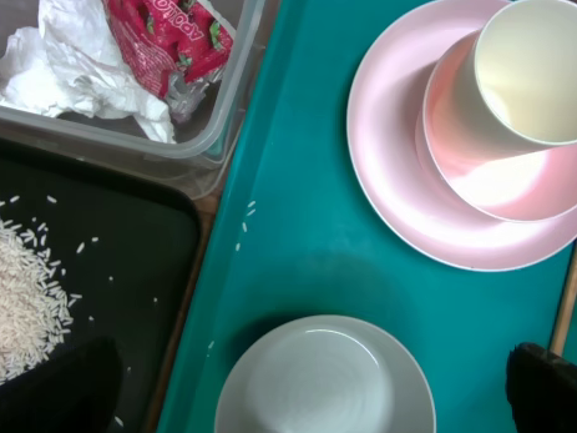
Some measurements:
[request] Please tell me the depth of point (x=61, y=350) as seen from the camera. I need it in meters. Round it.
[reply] 0.26
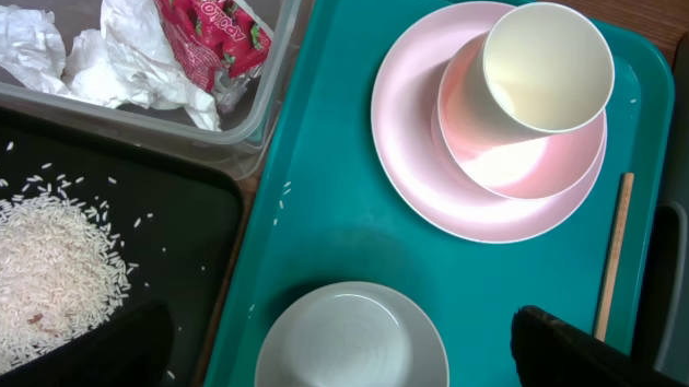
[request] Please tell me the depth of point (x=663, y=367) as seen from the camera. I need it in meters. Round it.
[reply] 0.25
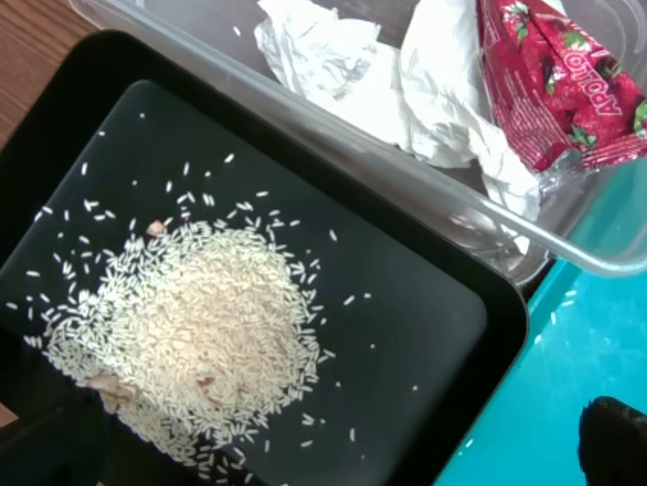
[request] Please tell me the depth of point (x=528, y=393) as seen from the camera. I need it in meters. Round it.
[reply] 0.25
